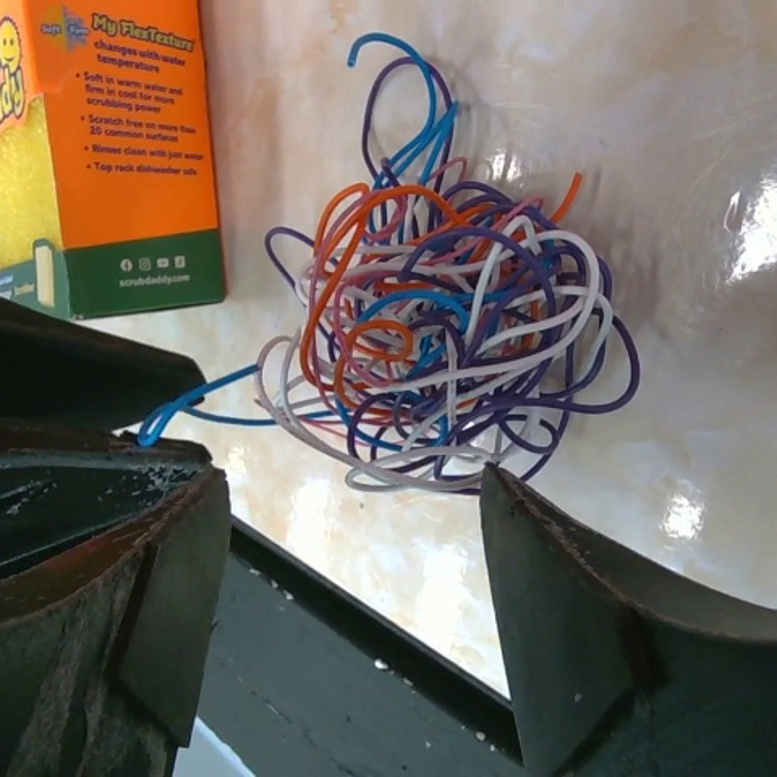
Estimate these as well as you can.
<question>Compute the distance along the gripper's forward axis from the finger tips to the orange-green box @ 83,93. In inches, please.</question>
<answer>For the fingertips to be even with the orange-green box @ 83,93, the arm must advance 5.1 inches.</answer>
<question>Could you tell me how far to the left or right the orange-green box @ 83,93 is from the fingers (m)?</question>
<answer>The left/right gap between the gripper fingers and the orange-green box @ 83,93 measures 0.092 metres to the left.</answer>
